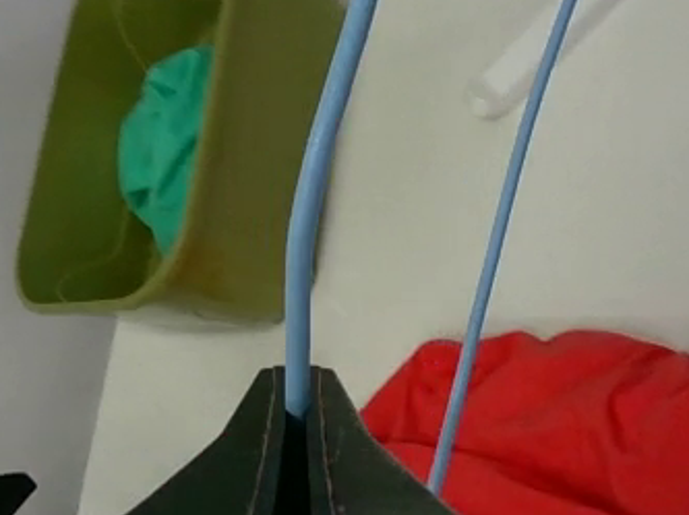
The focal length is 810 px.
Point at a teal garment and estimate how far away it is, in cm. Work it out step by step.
Position in the image: (162, 127)
Endpoints: (142, 222), (174, 55)
Apparent size = sqrt((174 - 142)^2 + (222 - 55)^2) = 170 px
Actual size ≈ 17.2 cm
Depth = focal length * actual size / apparent size = 810 * 17.2 / 170 = 82.0 cm
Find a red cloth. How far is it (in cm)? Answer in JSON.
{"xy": [598, 437], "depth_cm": 47.2}
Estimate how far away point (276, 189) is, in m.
0.683
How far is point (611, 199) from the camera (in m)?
0.553
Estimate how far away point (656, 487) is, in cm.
44.8
